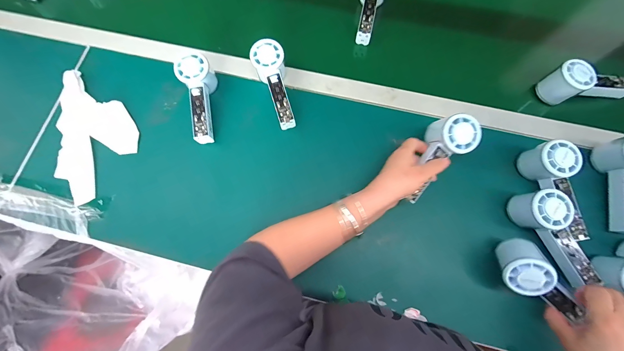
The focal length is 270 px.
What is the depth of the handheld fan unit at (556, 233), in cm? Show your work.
Opposite edges: (519, 194), (601, 284)
True size ≈ 18.5 cm
Size in the image = √((601 − 519)² + (284 − 194)²) = 122 px
Depth = focal length × true size ÷ size in the image = 270 × 18.5 ÷ 122 = 40.9 cm
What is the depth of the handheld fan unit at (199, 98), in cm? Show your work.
Opposite edges: (187, 54), (213, 142)
True size ≈ 16.5 cm
Size in the image = √((213 − 187)² + (142 − 54)²) = 92 px
Depth = focal length × true size ÷ size in the image = 270 × 16.5 ÷ 92 = 48.4 cm
